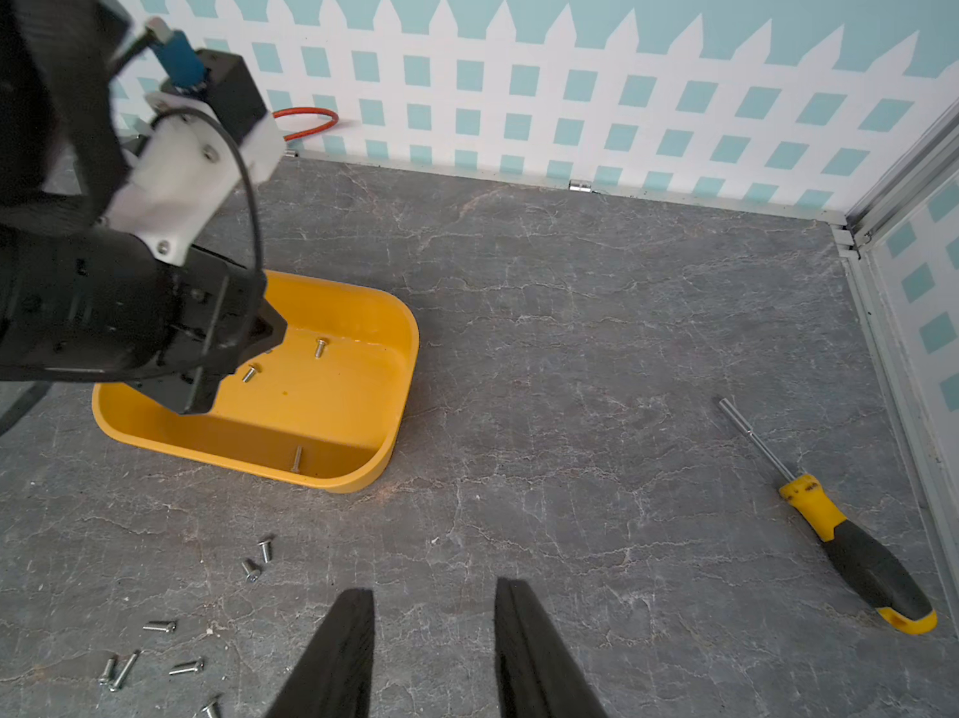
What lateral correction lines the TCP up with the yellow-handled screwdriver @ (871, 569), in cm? 30.9 centimetres to the right
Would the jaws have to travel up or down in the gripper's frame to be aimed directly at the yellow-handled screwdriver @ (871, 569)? down
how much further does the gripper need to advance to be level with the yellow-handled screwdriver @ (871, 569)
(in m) 0.157 metres
